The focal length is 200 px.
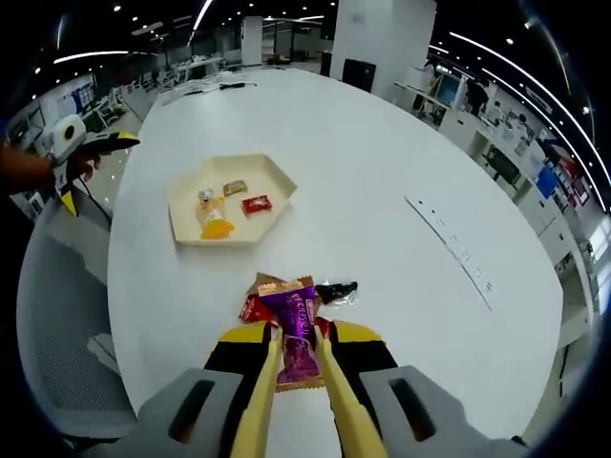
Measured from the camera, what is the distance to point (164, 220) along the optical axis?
29.4cm

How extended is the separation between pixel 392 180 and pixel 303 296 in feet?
1.187

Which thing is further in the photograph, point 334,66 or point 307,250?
point 334,66

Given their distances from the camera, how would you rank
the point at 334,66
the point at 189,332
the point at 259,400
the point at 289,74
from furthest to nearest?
the point at 334,66 → the point at 289,74 → the point at 189,332 → the point at 259,400

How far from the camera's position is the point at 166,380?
155 mm

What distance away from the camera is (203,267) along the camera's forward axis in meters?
0.252

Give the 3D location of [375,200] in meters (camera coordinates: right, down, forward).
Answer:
(0.137, -0.062, 0.353)

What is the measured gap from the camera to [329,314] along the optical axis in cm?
23.0

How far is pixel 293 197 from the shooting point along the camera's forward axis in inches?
13.44

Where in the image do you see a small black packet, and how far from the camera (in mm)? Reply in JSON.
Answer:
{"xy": [340, 290], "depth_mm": 240}

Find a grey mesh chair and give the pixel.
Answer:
(57, 316)

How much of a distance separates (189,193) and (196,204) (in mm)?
34

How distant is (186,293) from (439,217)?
1.533ft

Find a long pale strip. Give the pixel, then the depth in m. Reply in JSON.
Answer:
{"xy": [459, 253], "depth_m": 0.296}

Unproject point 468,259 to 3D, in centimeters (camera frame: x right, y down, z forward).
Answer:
(32.2, 4.8, 29.0)

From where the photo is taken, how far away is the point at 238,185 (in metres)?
0.331

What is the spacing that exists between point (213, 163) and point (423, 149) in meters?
0.614

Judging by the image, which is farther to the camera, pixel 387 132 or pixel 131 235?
pixel 387 132

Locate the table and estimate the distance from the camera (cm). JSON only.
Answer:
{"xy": [363, 153], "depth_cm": 45.5}

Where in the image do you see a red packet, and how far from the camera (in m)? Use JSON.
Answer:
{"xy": [250, 308], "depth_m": 0.217}

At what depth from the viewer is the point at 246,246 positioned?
0.278m

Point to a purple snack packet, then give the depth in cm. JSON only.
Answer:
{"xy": [297, 330], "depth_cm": 12.5}

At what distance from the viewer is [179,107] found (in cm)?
67.0
